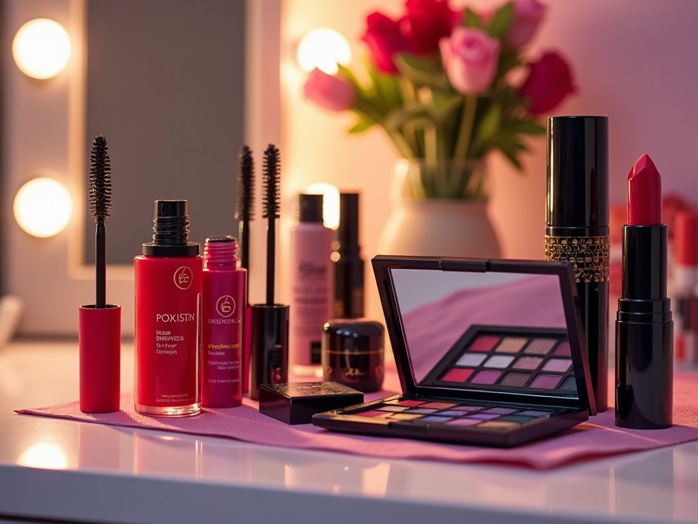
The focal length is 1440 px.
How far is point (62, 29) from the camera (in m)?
0.821
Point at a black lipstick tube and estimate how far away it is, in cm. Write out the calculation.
Location: (583, 227)
Edges: (570, 118), (600, 411)
Size in pixels = sqrt((600 - 570)**2 + (411 - 118)**2) = 295 px
Actual size ~ 12.2 cm
Depth = focal length * actual size / size in pixels = 1440 * 12.2 / 295 = 59.6 cm
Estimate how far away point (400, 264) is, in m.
0.588
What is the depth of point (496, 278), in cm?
57.1
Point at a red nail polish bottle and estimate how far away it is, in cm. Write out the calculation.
Location: (168, 317)
Edges: (165, 415), (170, 200)
Size in pixels = sqrt((170 - 165)**2 + (415 - 200)**2) = 215 px
Actual size ~ 8.8 cm
Depth = focal length * actual size / size in pixels = 1440 * 8.8 / 215 = 58.9 cm
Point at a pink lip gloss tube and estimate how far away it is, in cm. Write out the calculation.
Location: (222, 323)
Edges: (221, 406), (223, 237)
Size in pixels = sqrt((223 - 221)**2 + (406 - 237)**2) = 169 px
Actual size ~ 7.2 cm
Depth = focal length * actual size / size in pixels = 1440 * 7.2 / 169 = 61.3 cm
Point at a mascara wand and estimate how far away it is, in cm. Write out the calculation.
Location: (100, 313)
Edges: (100, 135), (100, 411)
Size in pixels = 411 - 135 = 276 px
Actual size ~ 11.4 cm
Depth = focal length * actual size / size in pixels = 1440 * 11.4 / 276 = 59.5 cm
